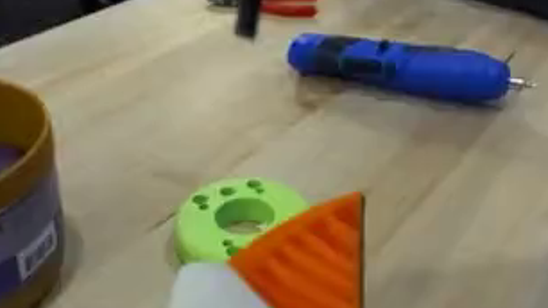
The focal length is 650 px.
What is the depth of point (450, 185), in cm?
49.4
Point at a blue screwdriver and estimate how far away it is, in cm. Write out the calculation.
Position in the image: (430, 70)
Edges: (288, 51), (533, 86)
Size in the image = √((533 − 288)² + (86 − 51)²) = 247 px
Real size ≈ 23.8 cm
Depth = focal length × real size / size in the image = 650 × 23.8 / 247 = 62.6 cm
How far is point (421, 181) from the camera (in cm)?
49.6
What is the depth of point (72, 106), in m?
0.557
